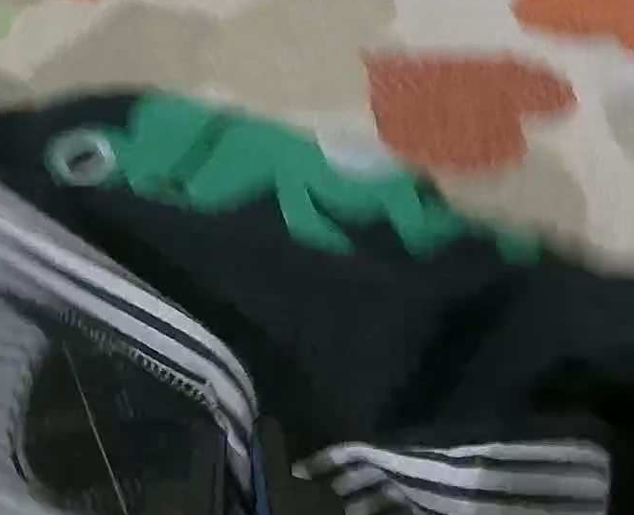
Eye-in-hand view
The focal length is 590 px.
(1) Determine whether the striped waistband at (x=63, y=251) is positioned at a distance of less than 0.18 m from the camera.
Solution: yep
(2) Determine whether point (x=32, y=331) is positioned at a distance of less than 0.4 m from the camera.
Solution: yep
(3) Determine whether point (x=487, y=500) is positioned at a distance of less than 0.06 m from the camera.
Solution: nope
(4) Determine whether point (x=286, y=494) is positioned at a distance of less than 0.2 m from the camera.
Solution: yep
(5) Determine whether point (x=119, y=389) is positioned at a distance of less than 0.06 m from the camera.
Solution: nope
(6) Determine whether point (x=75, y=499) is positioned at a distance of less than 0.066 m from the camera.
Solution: nope
